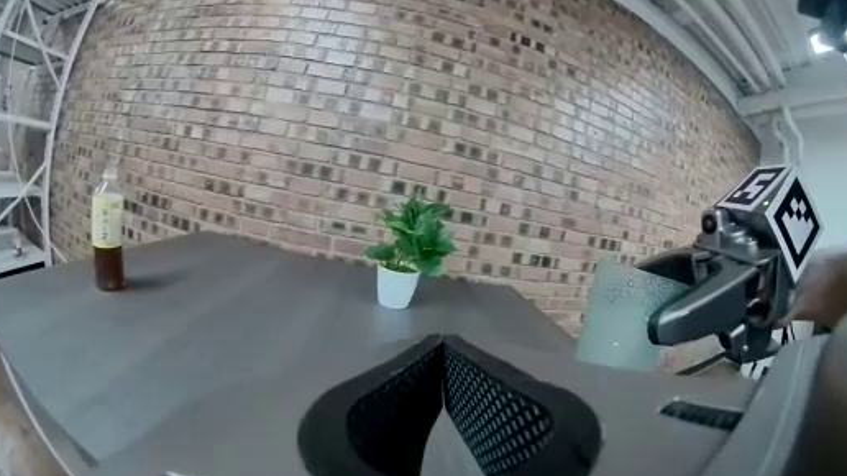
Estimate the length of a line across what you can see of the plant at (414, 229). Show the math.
Physical size ≈ 17.2 cm
Edge pixels: (404, 271), (421, 201)
Size in pixels = √((421 − 404)² + (271 − 201)²) = 72 px
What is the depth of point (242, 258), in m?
0.588
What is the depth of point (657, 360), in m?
0.122
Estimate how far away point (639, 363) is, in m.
0.129
